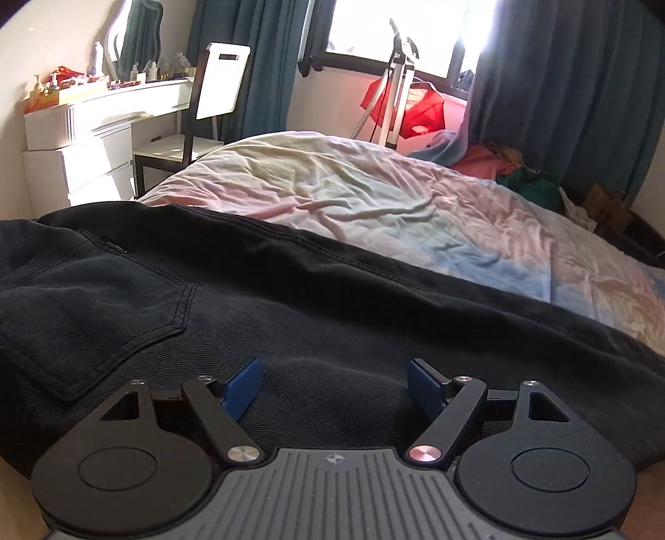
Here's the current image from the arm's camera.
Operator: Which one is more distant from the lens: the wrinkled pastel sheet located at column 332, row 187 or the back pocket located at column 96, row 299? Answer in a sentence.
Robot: Checking the wrinkled pastel sheet located at column 332, row 187 against the back pocket located at column 96, row 299, the farther from the camera turns out to be the wrinkled pastel sheet.
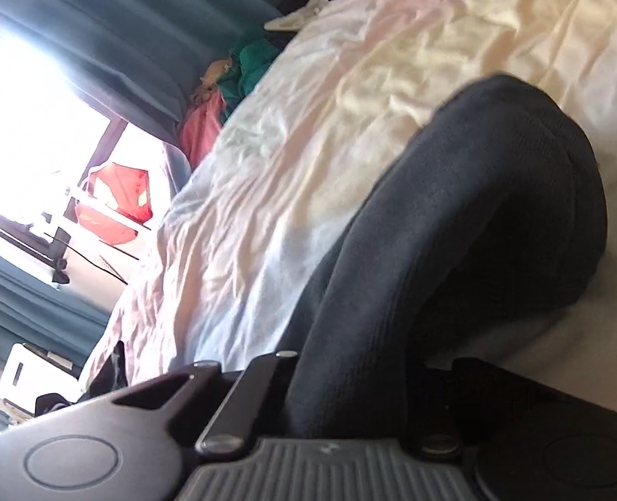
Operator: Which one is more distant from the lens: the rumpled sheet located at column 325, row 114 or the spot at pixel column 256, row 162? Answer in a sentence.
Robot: Checking the rumpled sheet located at column 325, row 114 against the spot at pixel column 256, row 162, the farther from the camera turns out to be the spot at pixel column 256, row 162.
